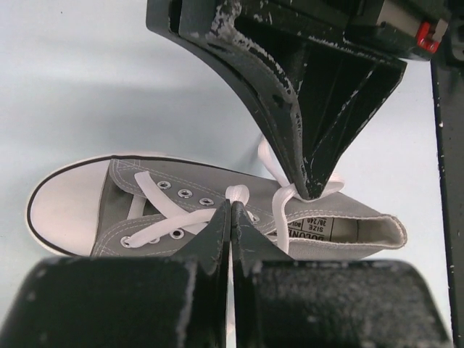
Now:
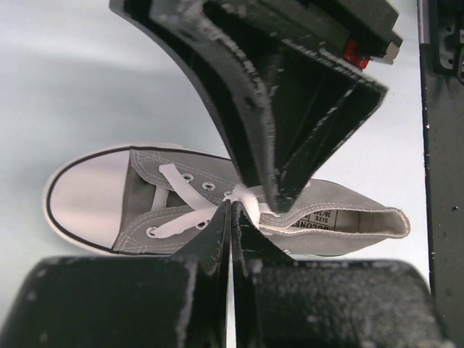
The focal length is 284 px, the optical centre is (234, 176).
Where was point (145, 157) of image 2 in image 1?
[124, 166]
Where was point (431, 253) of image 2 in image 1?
[450, 266]
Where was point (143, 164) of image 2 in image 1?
[120, 173]
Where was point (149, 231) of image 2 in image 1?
[123, 240]
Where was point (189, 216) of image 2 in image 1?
[162, 224]
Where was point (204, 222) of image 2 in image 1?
[178, 230]
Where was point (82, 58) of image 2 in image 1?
[73, 72]
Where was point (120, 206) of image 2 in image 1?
[96, 216]
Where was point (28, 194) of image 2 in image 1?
[20, 205]
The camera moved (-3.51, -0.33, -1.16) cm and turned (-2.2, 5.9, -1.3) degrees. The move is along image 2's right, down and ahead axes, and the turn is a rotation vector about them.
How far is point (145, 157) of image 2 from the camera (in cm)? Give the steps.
Match in image 1: (124, 166)
Lens distortion: small
With the camera's turn undone = (124, 166) rotated by (2.2, -5.9, 1.3) degrees = (89, 151)
Shift in x = 89 − 145 = -56 px
Pixels from centre = 89 − 234 = -145 px
Depth = (focal length × move right − pixels from centre × move ahead) / shift = (284 × (-3.51) − (-145) × (-1.16)) / (-56) = (-996.84 − 168.2) / (-56) = -1165.04 / (-56) = 20.8 cm
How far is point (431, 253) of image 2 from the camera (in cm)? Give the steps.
Match in image 1: (450, 266)
Lens distortion: small
With the camera's turn undone = (450, 266) rotated by (2.2, -5.9, 1.3) degrees = (403, 253)
Shift in x = 403 − 431 = -28 px
Pixels from centre = 403 − 234 = 169 px
Depth = (focal length × move right − pixels from centre × move ahead) / shift = (284 × (-3.51) − 169 × (-1.16)) / (-28) = (-996.84 − (-196.04)) / (-28) = -800.8 / (-28) = 28.6 cm
